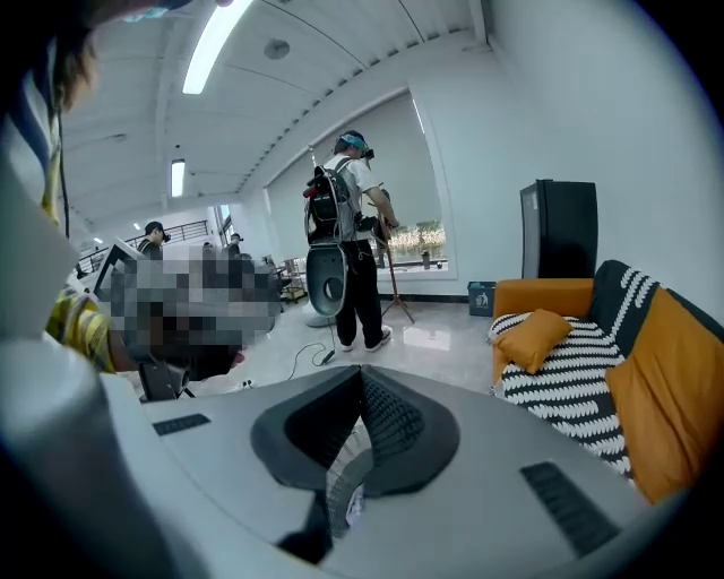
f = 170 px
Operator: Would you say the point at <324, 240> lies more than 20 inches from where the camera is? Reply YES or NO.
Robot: YES
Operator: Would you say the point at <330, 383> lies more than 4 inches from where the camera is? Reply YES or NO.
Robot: NO
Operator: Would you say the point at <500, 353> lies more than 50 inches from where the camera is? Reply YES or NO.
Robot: NO
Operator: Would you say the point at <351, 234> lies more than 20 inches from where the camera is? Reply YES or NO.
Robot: YES
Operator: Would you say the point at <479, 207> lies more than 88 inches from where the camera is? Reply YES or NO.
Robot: NO
